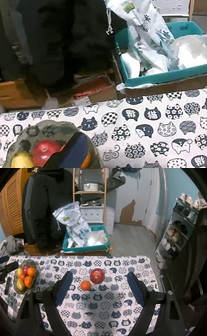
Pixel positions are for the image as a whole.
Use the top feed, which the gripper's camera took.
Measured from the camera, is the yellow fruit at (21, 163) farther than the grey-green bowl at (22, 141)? No.
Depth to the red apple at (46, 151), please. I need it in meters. 0.326 m.
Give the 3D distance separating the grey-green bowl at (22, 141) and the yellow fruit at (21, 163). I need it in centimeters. 9.8 cm.
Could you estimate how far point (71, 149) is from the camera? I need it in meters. 0.097 m.
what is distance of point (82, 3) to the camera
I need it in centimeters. 53.2 cm.
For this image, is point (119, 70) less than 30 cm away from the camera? No.
